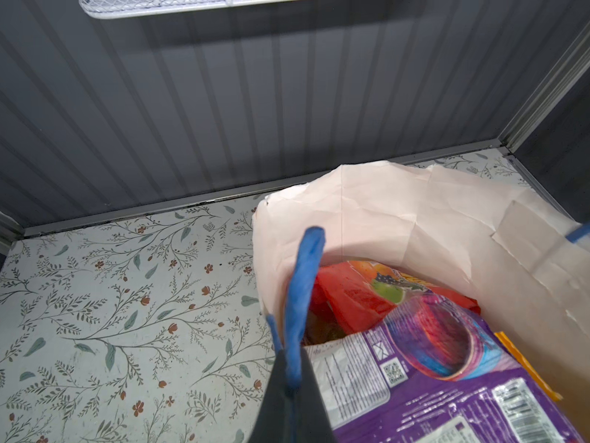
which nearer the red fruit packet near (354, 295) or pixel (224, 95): The red fruit packet near (354, 295).
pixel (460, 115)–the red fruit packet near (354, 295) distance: 56 cm.
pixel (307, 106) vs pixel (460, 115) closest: Pixel (307, 106).
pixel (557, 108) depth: 56 cm.
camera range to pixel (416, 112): 54 cm.
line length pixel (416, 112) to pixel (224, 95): 40 cm.
